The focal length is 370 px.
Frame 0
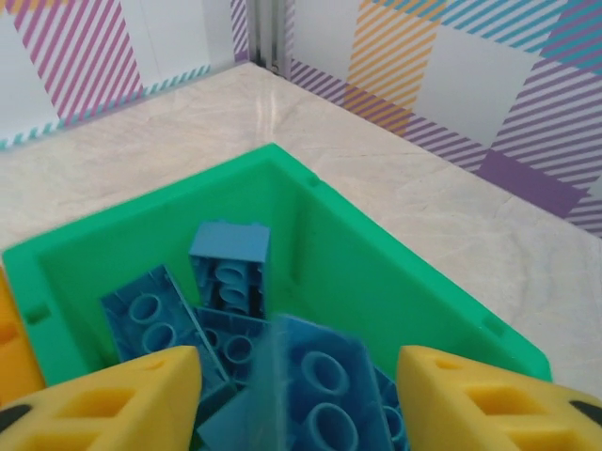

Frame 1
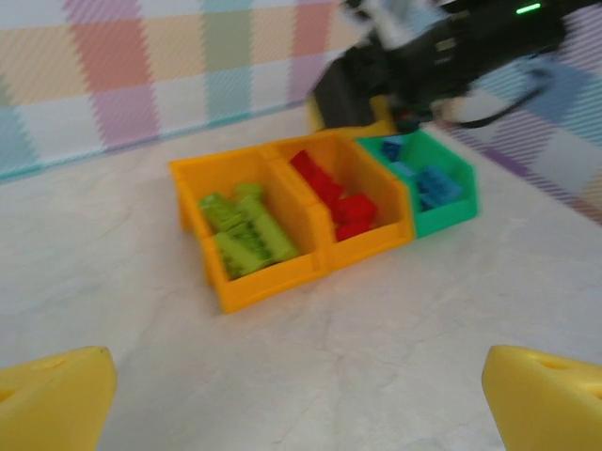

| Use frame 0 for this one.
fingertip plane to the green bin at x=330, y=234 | 75 mm. |
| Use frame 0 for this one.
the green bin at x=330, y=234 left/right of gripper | Right. |
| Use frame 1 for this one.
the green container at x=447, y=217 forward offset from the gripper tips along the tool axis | 358 mm. |
